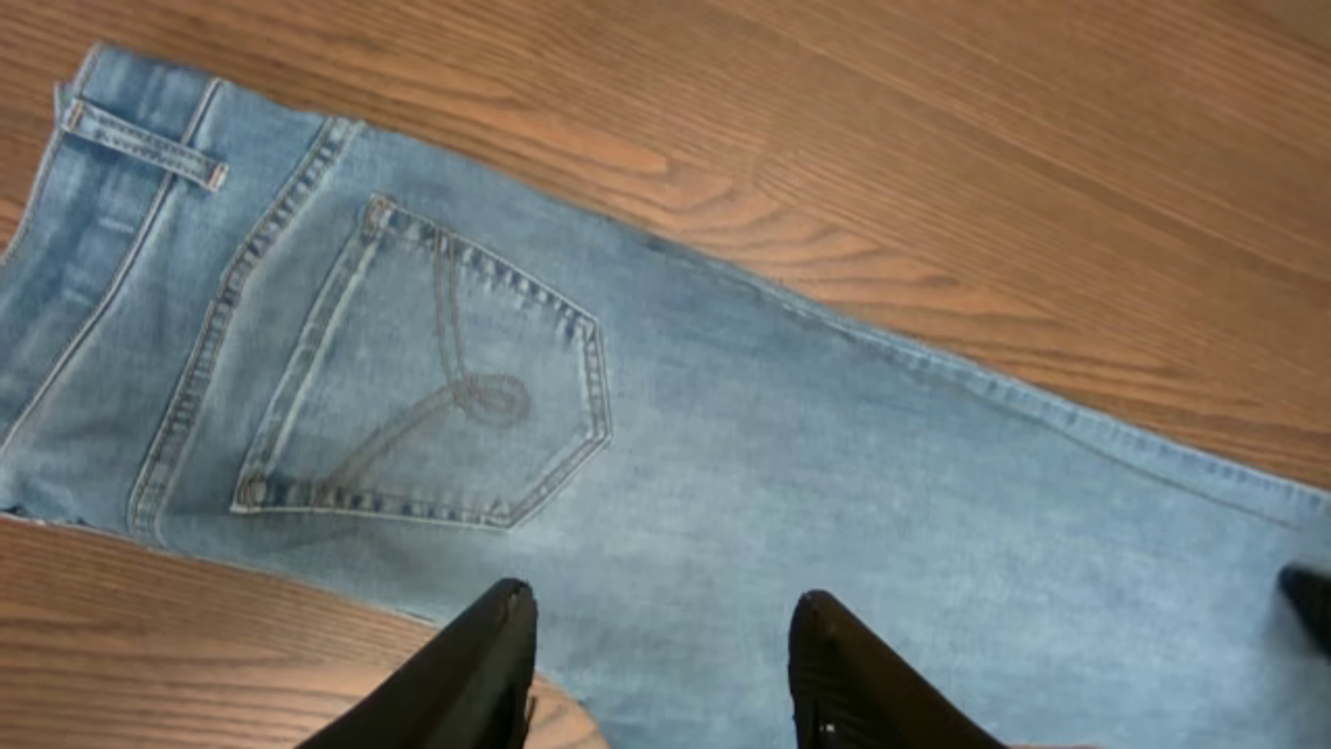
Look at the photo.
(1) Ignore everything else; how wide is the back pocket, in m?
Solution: The back pocket is roughly 0.140 m across.
